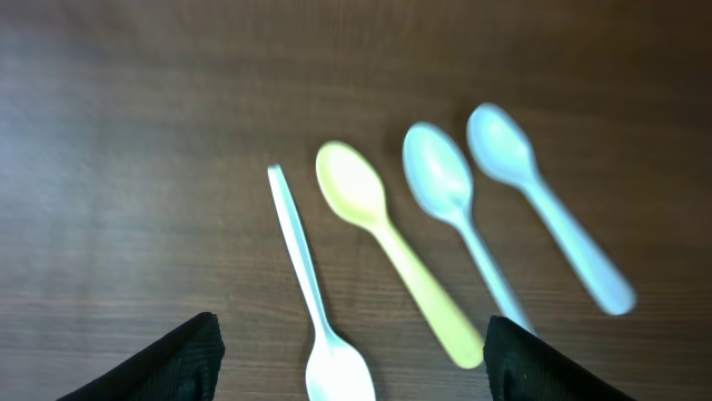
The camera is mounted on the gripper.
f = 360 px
The approach depth from the fingertips to the white spoon at (501,146) is about 0.149m.
The sideways correction needed to align the end effector with the white spoon at (501,146) is 0.093m to the right.
Along the gripper's pointing direction, the yellow spoon at (349,182) lies ahead of the fingertips by 0.130m.
